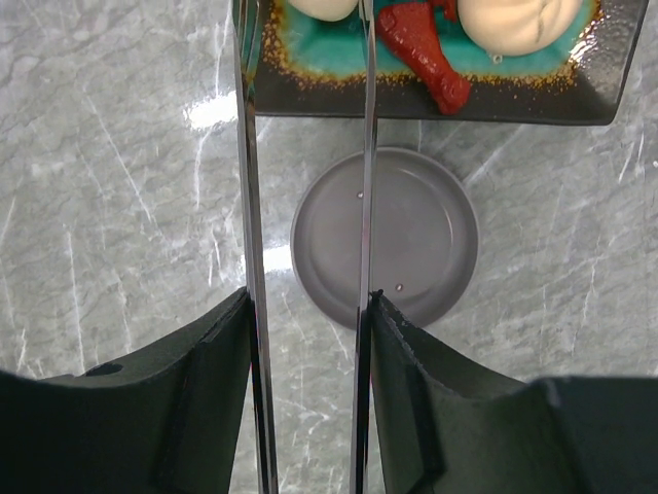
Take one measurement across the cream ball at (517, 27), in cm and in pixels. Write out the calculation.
Actual span ≈ 4.9 cm
Opposite edges: (463, 27), (568, 27)
Apparent span = 568 − 463 = 105 px
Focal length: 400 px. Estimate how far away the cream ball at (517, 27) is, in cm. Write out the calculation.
Distance = focal length × actual span ÷ apparent span = 400 × 4.9 ÷ 105 = 18.7 cm
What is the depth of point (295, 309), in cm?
28.9
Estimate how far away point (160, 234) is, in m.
0.274
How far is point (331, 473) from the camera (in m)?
0.341
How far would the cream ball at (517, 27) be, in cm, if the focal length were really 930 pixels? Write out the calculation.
Distance = focal length × actual span ÷ apparent span = 930 × 4.9 ÷ 105 = 43.4 cm
